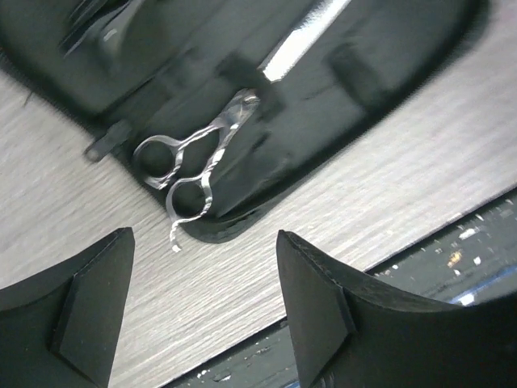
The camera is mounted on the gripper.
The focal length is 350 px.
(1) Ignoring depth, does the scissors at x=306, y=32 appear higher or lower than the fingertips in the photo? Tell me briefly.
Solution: The scissors at x=306, y=32 is higher in the photo.
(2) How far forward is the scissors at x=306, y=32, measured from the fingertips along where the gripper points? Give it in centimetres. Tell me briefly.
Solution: Looks like 10.9 cm.
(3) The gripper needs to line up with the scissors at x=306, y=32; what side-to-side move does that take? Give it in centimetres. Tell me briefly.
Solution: Looks like 5.7 cm right.
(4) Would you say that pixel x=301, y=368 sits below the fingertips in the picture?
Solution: Yes.
